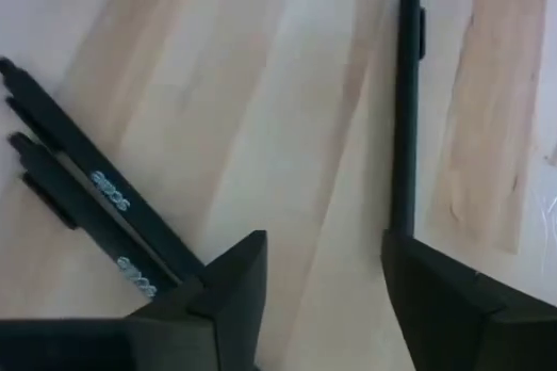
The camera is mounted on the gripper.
what move, relative to the hand itself, reaches the black pens @ (86, 196)
(Unit: cm) Round it. Answer in JSON. Positive means right and down and forward.
=> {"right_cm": -9, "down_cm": -1, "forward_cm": 2}
